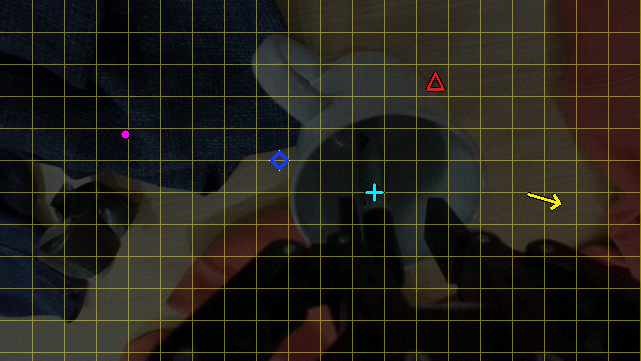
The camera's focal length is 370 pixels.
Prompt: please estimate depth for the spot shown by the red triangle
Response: 26.3 cm

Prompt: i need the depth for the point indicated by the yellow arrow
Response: 31.8 cm

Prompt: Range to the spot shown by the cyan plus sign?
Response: 20.0 cm

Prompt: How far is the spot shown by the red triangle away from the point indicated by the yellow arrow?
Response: 16.3 cm

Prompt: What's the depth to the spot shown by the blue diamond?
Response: 29.7 cm

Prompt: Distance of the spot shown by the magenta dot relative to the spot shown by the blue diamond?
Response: 11.2 cm

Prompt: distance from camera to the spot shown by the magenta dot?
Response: 26.6 cm

